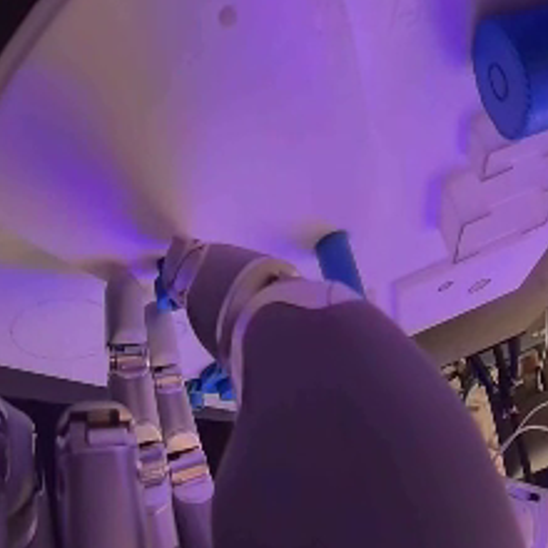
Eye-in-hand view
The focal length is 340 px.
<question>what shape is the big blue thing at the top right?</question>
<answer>it's a thick cylinder with a round, flat end.</answer>
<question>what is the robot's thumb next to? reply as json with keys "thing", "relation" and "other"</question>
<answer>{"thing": "robot thumb", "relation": "next to", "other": "robot fingers"}</answer>
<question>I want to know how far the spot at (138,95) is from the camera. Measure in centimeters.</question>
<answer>8.5 cm</answer>
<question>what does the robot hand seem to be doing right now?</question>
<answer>it seems to be pinching a small blue piece between its thumb and fingers.</answer>
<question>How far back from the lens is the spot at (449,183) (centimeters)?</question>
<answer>16.2 cm</answer>
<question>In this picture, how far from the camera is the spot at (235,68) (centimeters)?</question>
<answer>9.1 cm</answer>
